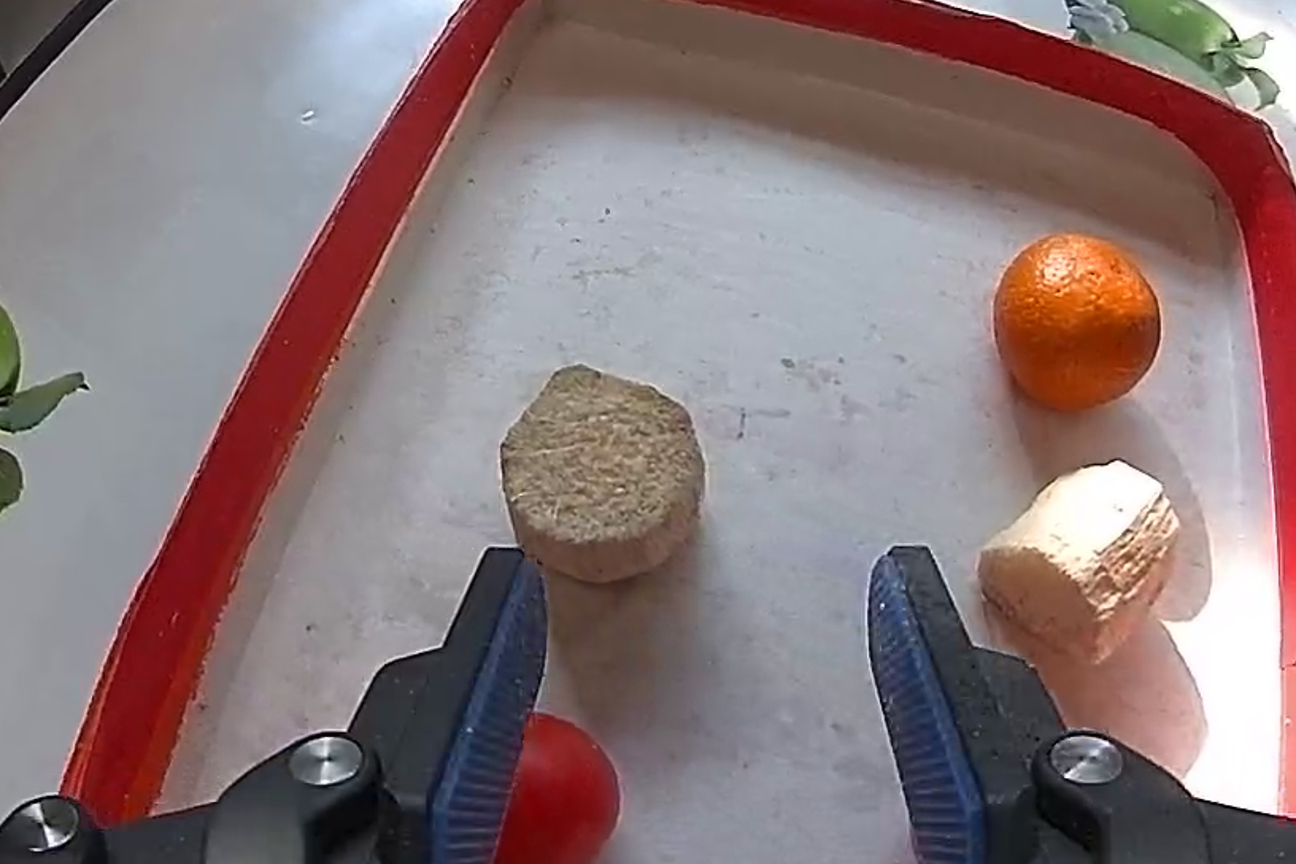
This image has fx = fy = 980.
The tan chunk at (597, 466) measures 3 centimetres across.
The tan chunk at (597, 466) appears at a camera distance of 16 centimetres.
